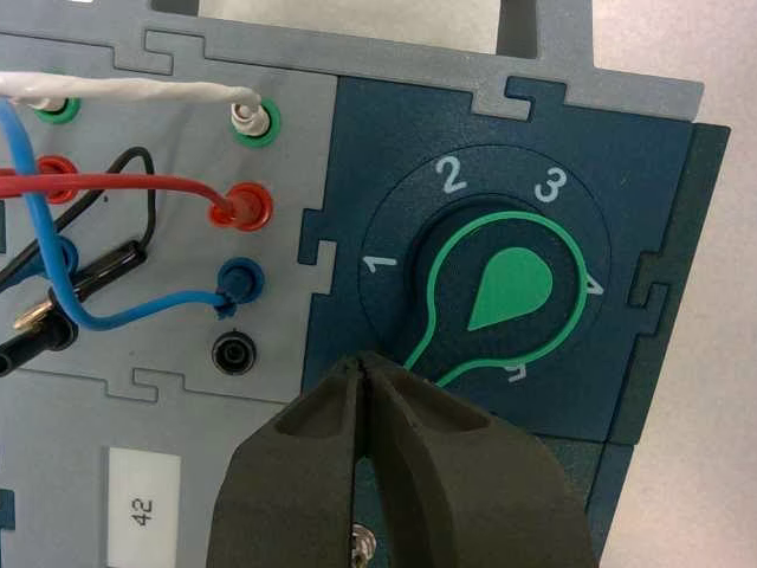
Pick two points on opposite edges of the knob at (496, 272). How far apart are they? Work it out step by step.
Real size ≈ 4.2 cm
Endpoints: (490, 366), (501, 211)
Apparent size = √((501 − 490)² + (366 − 211)²) = 155 px
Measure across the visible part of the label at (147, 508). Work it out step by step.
Real size ≈ 2.5 cm
Endpoints: (107, 507), (179, 509)
Apparent size = √((179 − 107)² + (509 − 507)²) = 72 px
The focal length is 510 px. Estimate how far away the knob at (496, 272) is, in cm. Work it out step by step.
Depth = focal length × real size ÷ apparent size = 510 × 4.2 ÷ 155 = 13.8 cm
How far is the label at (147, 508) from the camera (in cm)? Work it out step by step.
Depth = focal length × real size ÷ apparent size = 510 × 2.5 ÷ 72 = 17.7 cm
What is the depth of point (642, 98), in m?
0.139
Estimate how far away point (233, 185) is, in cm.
14.7
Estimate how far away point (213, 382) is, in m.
0.163
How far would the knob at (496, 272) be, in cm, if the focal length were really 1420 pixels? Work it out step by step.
Depth = focal length × real size ÷ apparent size = 1420 × 4.2 ÷ 155 = 38.5 cm
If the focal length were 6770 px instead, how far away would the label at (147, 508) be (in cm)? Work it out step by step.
Depth = focal length × real size ÷ apparent size = 6770 × 2.5 ÷ 72 = 235.1 cm
